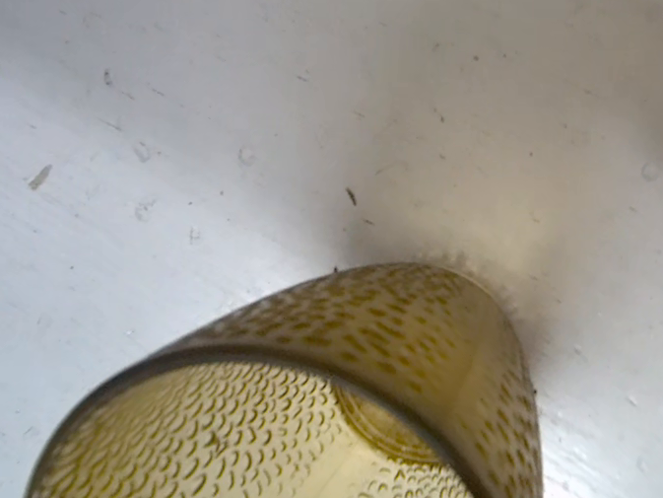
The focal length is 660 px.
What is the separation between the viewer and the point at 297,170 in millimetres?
170

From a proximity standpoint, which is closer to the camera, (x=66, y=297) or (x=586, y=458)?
(x=586, y=458)

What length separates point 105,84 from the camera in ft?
0.60

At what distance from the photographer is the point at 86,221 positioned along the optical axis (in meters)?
0.20

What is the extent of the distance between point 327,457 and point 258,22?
97 millimetres

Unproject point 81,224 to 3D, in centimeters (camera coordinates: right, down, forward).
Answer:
(-6.0, -0.7, 19.7)

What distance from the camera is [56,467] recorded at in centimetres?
10.9

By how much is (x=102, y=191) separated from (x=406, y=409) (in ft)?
0.42

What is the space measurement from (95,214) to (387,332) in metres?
0.12

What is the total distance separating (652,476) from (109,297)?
14.6 cm

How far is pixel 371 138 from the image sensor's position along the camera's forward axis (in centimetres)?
16.0

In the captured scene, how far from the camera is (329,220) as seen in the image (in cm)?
17.0

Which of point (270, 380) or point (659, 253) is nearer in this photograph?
point (659, 253)

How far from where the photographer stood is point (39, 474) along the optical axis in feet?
0.35

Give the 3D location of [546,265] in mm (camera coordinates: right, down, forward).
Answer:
(50, 4, 151)

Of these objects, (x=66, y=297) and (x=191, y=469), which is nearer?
(x=191, y=469)

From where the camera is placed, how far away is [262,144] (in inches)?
6.74

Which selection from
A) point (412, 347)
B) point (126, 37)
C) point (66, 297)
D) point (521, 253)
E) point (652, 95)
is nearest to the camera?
point (412, 347)

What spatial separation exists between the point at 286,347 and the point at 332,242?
0.264 ft

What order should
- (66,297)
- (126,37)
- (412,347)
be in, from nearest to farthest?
(412,347), (126,37), (66,297)

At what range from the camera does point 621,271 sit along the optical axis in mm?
143

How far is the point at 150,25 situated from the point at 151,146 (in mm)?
27

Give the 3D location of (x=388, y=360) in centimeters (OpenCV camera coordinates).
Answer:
(0.9, 1.4, 9.4)
